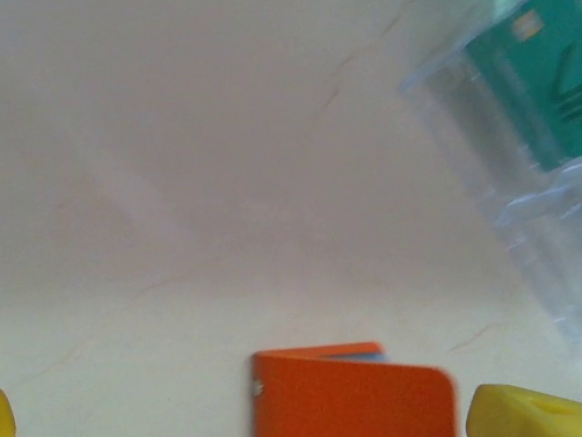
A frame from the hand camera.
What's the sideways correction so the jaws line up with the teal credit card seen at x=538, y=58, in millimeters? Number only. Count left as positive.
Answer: -149
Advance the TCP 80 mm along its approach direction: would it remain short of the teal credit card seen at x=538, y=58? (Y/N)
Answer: Y
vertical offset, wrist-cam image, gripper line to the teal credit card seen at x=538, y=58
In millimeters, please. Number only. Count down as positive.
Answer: -56
